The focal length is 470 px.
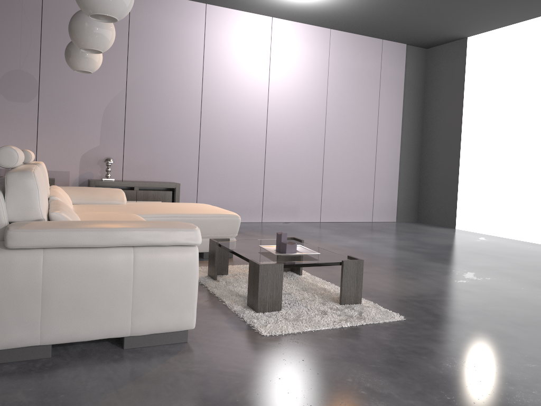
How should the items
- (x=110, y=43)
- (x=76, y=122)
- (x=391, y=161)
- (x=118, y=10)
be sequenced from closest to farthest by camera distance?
(x=118, y=10)
(x=110, y=43)
(x=76, y=122)
(x=391, y=161)

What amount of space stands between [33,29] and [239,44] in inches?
103

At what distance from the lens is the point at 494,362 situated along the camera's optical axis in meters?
2.09

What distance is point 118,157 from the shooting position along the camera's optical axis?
599 cm

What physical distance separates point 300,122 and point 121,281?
5.39 metres

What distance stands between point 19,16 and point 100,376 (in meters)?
5.08

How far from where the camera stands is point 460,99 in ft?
24.2

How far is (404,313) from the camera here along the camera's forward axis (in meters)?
2.76

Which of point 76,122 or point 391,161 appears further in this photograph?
point 391,161

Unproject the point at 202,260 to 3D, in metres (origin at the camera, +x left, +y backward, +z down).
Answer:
(0.57, -3.96, 0.69)

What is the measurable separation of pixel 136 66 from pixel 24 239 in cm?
461

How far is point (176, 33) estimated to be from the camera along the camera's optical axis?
623 centimetres

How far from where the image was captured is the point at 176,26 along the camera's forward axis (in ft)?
20.4

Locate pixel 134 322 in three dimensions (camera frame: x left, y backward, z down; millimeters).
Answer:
(583, -2006, 610)

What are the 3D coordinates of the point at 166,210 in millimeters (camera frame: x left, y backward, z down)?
(876, -3947, 260)

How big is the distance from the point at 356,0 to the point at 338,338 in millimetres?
4843

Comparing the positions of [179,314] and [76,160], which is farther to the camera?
[76,160]

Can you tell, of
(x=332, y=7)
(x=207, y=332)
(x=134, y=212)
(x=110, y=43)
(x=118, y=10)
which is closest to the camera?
(x=207, y=332)

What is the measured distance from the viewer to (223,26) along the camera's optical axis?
6.50 m

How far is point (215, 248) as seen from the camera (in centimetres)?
326

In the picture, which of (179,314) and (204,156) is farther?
(204,156)

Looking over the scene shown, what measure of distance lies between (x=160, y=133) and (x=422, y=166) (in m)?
4.51

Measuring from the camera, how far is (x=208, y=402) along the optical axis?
1.61 m
